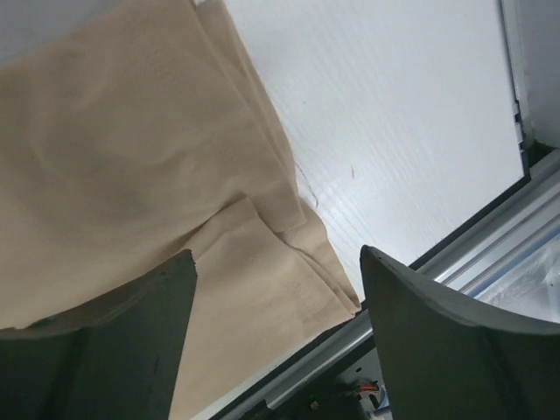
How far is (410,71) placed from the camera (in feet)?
0.742

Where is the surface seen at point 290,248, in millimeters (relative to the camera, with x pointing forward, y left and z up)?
(225, -5, -21)

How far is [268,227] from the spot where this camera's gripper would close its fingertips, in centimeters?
6.4

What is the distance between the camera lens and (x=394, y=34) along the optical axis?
209 millimetres

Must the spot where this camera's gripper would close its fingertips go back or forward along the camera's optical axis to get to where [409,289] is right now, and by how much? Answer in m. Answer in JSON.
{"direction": "back", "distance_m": 0.056}

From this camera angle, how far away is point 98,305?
85 mm

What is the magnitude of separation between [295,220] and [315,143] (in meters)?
0.052

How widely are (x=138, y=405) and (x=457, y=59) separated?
0.269 metres

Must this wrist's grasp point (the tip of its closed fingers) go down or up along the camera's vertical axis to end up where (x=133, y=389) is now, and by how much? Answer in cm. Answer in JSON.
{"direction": "down", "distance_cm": 2.6}

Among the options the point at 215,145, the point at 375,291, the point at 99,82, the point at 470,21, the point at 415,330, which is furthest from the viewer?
the point at 470,21

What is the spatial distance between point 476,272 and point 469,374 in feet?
1.055

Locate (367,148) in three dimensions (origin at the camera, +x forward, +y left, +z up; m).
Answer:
(0.239, -0.059, 0.049)

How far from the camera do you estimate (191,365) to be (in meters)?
0.255

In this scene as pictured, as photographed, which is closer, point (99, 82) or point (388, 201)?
point (99, 82)

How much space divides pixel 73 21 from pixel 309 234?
0.169 meters

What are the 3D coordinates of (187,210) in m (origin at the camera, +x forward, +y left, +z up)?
(0.184, 0.053, 0.004)

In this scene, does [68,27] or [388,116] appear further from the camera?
[388,116]

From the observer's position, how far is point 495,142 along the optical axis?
0.278 meters

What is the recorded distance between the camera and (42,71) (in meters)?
0.141

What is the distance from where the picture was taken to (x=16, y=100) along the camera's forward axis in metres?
0.141

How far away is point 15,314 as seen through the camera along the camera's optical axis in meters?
0.183

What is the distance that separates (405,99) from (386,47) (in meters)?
0.040

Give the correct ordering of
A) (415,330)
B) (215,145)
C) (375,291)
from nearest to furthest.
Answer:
(415,330)
(375,291)
(215,145)

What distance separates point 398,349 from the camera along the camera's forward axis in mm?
102

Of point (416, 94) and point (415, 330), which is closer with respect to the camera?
point (415, 330)

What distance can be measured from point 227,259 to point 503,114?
24.3cm

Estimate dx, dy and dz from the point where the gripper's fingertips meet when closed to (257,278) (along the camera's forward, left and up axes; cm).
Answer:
(7.9, 1.6, -2.4)
